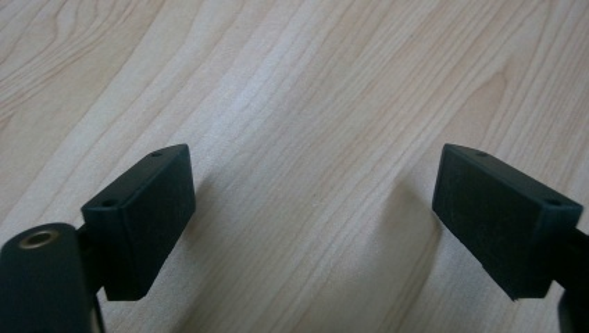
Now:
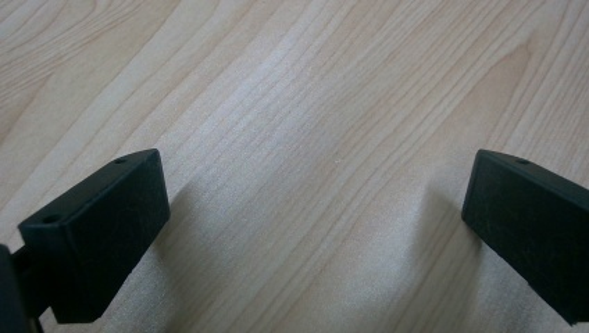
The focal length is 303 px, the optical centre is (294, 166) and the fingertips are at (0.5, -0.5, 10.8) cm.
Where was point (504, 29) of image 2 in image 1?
[483, 55]
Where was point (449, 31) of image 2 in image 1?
[428, 57]
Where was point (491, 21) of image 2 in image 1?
[468, 47]
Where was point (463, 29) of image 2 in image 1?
[442, 55]
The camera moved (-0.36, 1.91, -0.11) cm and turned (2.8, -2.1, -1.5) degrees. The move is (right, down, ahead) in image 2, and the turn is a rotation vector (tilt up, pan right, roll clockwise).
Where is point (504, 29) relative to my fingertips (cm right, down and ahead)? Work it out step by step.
Same point in image 1: (483, 55)
Lens distortion: small
With the camera's turn undone = (483, 55) rotated by (-2.8, 2.1, 1.5) degrees = (498, 74)
Shift in y = 74 - 29 = 45 px
Pixels from centre = 74 - 166 = -92 px
Depth = (focal length * move down - pixels from centre * move ahead) / shift = (303 * 1.91 - (-92) * (-0.11)) / 45 = (578.73 - 10.12) / 45 = 568.61 / 45 = 12.6 cm
Right of the camera ≈ 8.9 cm
Down from the camera ≈ -5.8 cm
Offset = (right, down, depth) - fingertips = (8.9, -5.8, 12.6) - (0.5, -0.5, 10.8) = (8.4, -5.3, 1.8) cm
Between the fingers? no
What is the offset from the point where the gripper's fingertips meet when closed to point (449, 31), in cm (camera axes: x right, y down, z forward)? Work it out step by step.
Same point in image 1: (428, 57)
Lens distortion: small
With the camera's turn undone = (428, 57) rotated by (-2.8, 2.1, 1.5) degrees = (442, 75)
Shift in y = 75 - 31 = 44 px
Pixels from centre = 75 - 166 = -91 px
Depth = (focal length * move down - pixels from centre * move ahead) / shift = (303 * 1.91 - (-91) * (-0.11)) / 44 = (578.73 - 10.01) / 44 = 568.72 / 44 = 12.9 cm
Right of the camera ≈ 6.7 cm
Down from the camera ≈ -5.9 cm
Offset = (right, down, depth) - fingertips = (6.7, -5.9, 12.9) - (0.5, -0.5, 10.8) = (6.2, -5.4, 2.1) cm
Between the fingers? no
